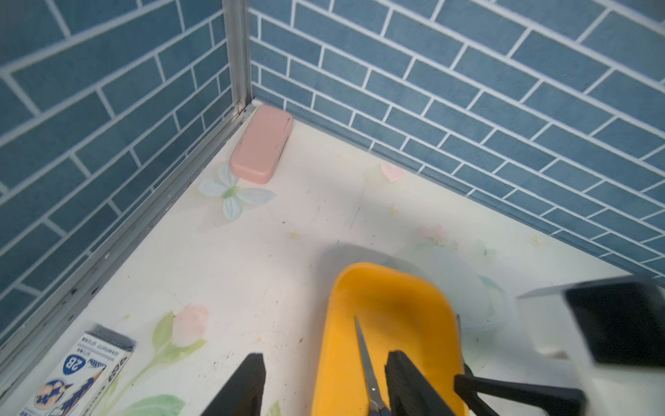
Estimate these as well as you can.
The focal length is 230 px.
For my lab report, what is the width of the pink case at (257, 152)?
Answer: Around 0.073 m
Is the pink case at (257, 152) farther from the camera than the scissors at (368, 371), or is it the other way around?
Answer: The pink case
